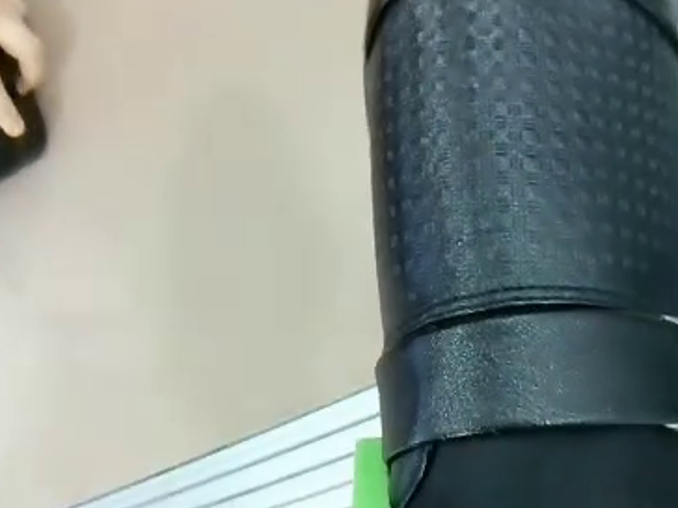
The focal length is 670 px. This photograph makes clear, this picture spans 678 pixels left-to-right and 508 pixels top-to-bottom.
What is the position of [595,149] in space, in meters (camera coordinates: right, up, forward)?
(0.044, 0.019, 0.112)

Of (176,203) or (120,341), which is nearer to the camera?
(176,203)

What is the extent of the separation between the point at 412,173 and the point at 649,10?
5.8 cm

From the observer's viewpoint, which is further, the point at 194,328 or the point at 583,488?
the point at 194,328

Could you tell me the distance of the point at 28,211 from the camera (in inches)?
21.00

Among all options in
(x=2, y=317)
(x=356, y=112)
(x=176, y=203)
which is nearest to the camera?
(x=356, y=112)

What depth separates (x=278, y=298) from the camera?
19.07 inches

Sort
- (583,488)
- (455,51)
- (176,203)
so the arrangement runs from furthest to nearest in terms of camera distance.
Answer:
(176,203)
(455,51)
(583,488)

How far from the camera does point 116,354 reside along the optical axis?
55.0 cm

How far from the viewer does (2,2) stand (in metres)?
0.417

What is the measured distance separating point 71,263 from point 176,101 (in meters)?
0.173

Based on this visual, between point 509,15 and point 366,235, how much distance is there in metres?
0.333

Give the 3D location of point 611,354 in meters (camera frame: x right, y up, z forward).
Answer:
(0.045, -0.016, 0.104)

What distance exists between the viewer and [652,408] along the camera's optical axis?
0.337 feet

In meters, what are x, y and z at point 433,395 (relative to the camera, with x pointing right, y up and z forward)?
(0.016, -0.024, 0.111)

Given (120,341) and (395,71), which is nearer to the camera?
(395,71)

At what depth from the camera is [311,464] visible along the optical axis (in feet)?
2.280

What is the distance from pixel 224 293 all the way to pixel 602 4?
41.1 cm

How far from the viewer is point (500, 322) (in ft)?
0.353

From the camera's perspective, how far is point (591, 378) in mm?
102

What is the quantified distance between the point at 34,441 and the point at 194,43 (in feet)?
1.419

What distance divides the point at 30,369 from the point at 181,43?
343 mm

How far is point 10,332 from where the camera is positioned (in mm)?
586
